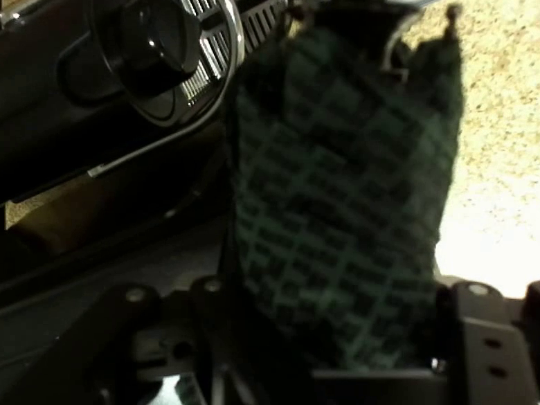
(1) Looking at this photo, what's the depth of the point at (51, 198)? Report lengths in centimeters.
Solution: 54.2 centimeters
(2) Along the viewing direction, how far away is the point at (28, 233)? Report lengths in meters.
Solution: 0.470 meters
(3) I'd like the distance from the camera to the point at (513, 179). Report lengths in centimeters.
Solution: 49.5 centimeters
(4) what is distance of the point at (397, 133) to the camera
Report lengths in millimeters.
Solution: 105 millimeters
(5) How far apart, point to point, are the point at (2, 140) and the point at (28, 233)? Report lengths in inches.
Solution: 8.7 inches
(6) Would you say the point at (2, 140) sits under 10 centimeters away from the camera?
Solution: no
